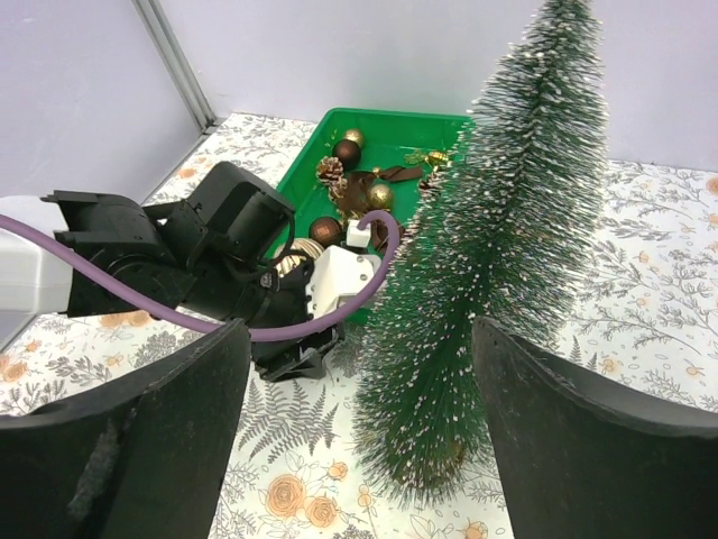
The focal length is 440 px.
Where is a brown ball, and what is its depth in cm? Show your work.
Pixel: (348, 151)
Opposite edges: (339, 142), (356, 164)
Span in pixels = √((356 − 339)² + (164 − 142)²) = 28 px
Real span ≈ 4.4 cm
Depth = focal length × real span ÷ span in pixels = 440 × 4.4 ÷ 28 = 69.1 cm
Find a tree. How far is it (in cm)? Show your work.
Pixel: (497, 246)
Opposite edges: (415, 216), (574, 288)
Span in pixels = √((574 − 415)² + (288 − 216)²) = 175 px
Real span ≈ 8.7 cm
Depth = focal length × real span ÷ span in pixels = 440 × 8.7 ÷ 175 = 21.9 cm
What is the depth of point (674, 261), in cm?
53.1
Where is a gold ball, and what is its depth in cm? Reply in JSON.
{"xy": [379, 193], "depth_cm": 62.4}
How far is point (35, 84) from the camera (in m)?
0.637
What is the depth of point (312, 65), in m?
0.733
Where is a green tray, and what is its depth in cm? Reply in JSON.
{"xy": [393, 134], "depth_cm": 72.7}
